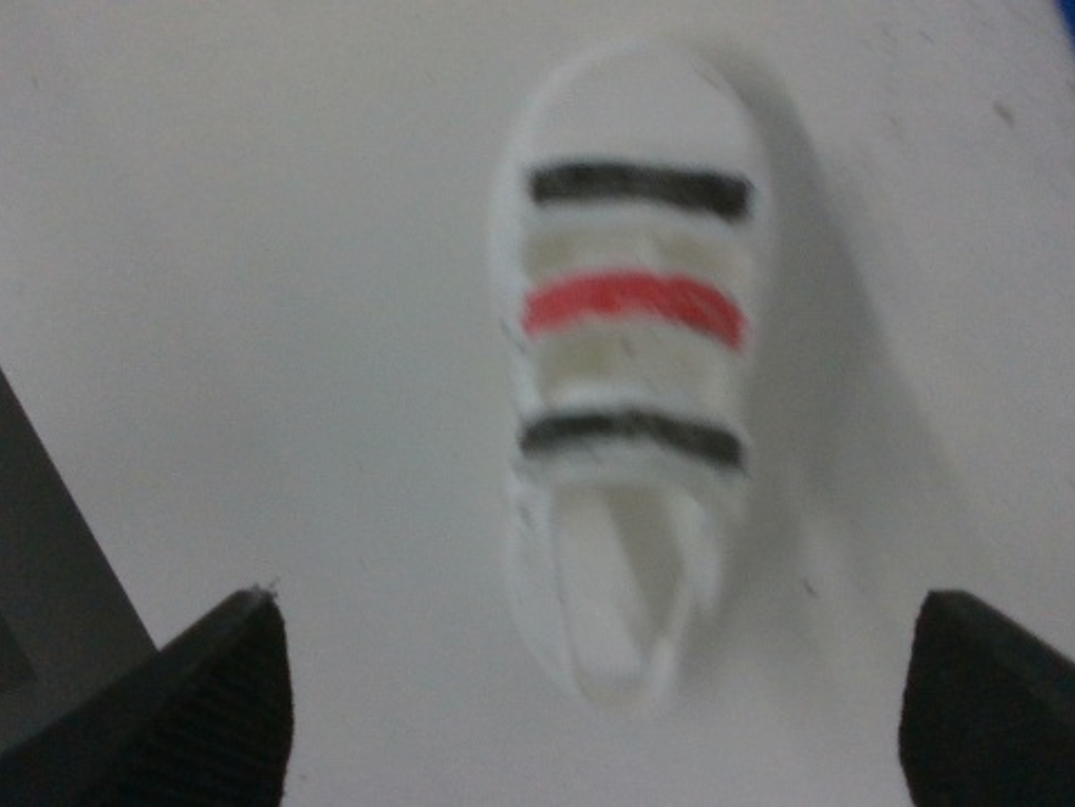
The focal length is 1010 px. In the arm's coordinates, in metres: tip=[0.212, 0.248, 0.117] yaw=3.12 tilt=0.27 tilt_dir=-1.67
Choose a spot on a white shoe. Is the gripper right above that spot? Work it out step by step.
White shoe: at (630, 382)
Spot straight below the gripper: (562, 534)
Error right in the picture: about 0.013 m
Error up in the picture: about 0.031 m
Picture right, in the arm's axes = (cos(yaw), sin(yaw)) = (cos(3.12), sin(3.12)) = (-1.000, 0.022)
Picture up, in the arm's axes = (-sin(yaw), cos(yaw)) = (-0.022, -1.000)
Move = error right * picture right + error up * picture up = 0.013 * (-1.000, 0.022) + 0.031 * (-0.022, -1.000) = (-0.014, -0.031) m
New position = tip + move = (0.212, 0.248) + (-0.014, -0.031) = (0.198, 0.217) m
Length of the move = sqrt((-0.014)^2 + (-0.031)^2) = 0.034 m
Lined up (within 0.02 m)? 0.034 >= 0.02, so no
